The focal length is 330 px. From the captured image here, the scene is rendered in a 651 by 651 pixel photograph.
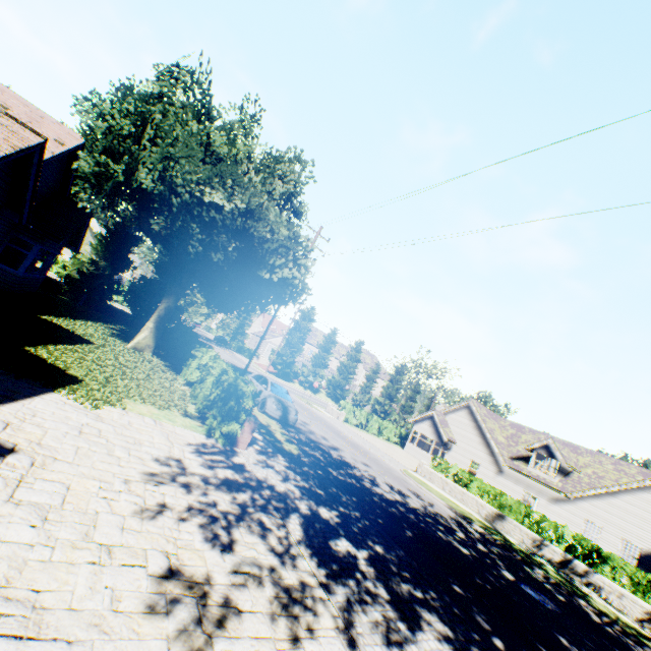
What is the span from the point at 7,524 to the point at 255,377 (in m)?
14.9

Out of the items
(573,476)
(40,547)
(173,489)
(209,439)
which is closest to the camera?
(40,547)

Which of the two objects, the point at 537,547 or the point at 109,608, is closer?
the point at 109,608

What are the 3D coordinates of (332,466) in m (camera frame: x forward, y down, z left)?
(13.02, 5.63, -0.26)

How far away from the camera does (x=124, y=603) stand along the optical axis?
132 inches

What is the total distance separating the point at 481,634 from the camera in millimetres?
6133

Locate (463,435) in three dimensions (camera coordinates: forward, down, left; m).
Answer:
(31.92, 10.82, -13.52)

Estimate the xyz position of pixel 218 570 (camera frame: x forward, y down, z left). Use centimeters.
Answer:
(445, 334, 147)

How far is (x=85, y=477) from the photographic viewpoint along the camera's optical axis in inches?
196

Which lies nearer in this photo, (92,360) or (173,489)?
(173,489)

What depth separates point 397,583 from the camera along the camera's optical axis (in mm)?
6320

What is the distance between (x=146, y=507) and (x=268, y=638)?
2555 millimetres

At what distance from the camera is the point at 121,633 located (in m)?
3.05

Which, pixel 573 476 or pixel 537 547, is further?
pixel 573 476

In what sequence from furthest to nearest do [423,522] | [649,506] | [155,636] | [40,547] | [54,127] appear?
1. [649,506]
2. [54,127]
3. [423,522]
4. [40,547]
5. [155,636]

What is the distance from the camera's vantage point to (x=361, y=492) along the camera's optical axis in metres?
11.4

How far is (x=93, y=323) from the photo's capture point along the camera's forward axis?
56.5 ft

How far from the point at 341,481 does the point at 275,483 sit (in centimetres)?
385

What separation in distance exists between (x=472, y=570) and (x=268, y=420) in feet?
30.7

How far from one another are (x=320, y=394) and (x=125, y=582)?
166ft

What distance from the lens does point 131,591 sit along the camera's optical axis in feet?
11.5

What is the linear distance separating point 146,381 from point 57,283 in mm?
16606

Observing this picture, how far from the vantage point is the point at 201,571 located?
4.29 meters
